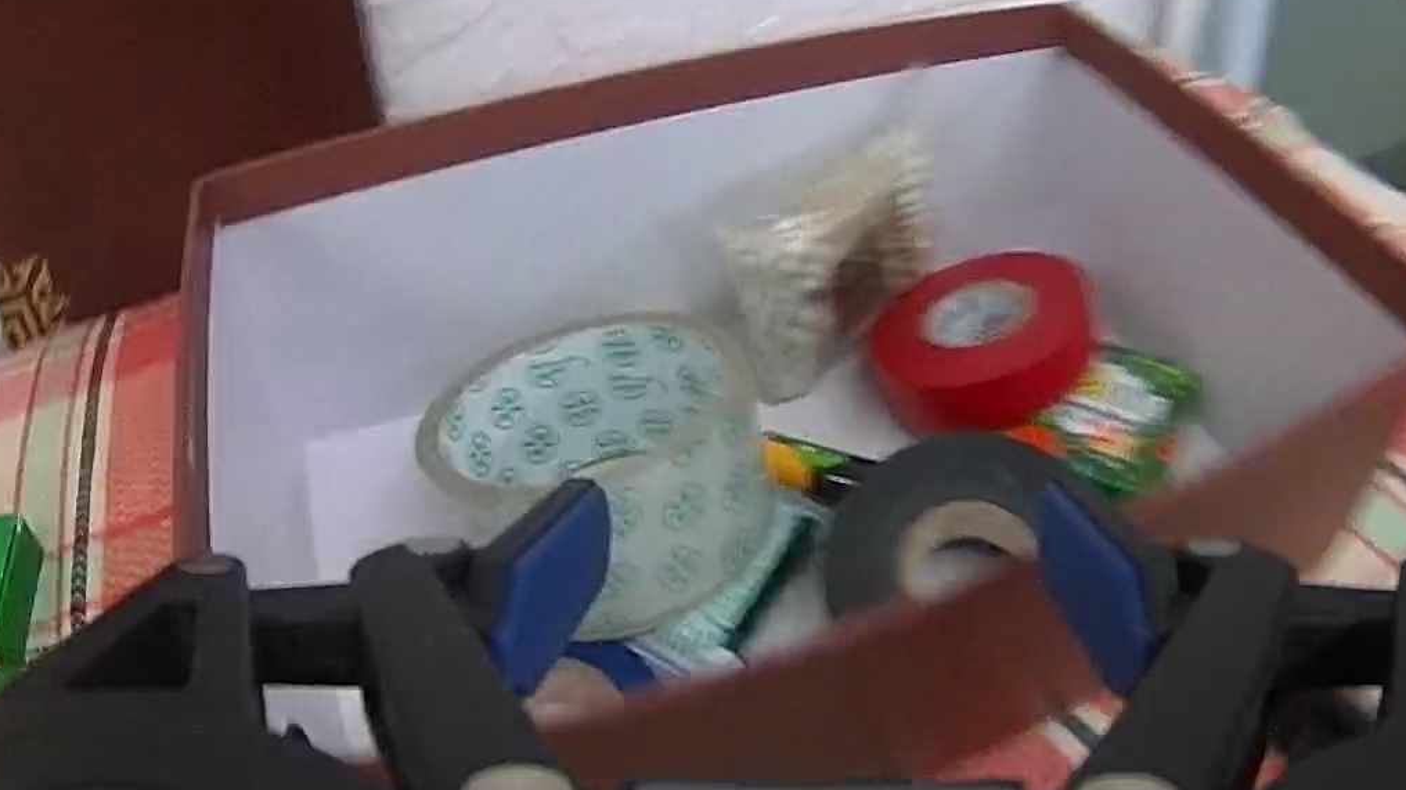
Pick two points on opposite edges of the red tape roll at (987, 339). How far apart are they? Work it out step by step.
Real size ≈ 6.9 cm
Edges: (878, 379), (1090, 308)
Size in pixels = sqrt((1090 - 878)^2 + (379 - 308)^2) = 224 px
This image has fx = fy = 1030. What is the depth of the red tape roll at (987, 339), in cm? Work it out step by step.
Distance from the camera = focal length * real size / size in pixels = 1030 * 6.9 / 224 = 31.7 cm
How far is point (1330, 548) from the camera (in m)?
0.271
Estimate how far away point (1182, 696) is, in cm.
7.1
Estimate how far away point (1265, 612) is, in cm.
8.4
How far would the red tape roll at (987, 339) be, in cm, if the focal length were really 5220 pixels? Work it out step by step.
Distance from the camera = focal length * real size / size in pixels = 5220 * 6.9 / 224 = 160.8 cm
